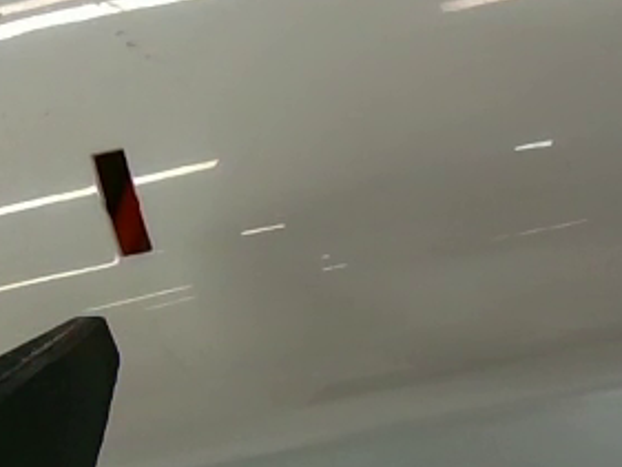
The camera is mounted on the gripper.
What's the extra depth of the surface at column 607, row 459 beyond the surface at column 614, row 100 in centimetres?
21.3 cm, approximately.
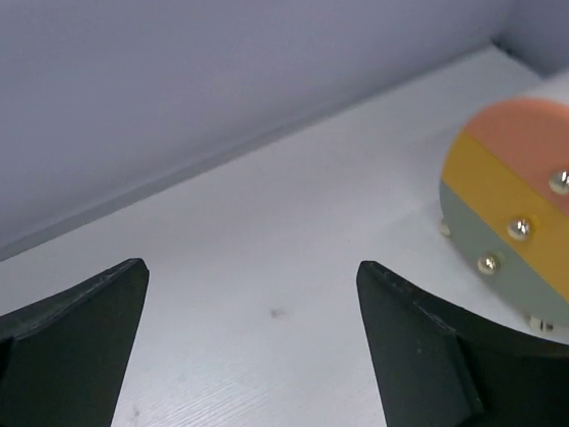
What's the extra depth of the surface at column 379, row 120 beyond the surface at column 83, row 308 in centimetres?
59.8 cm, approximately.
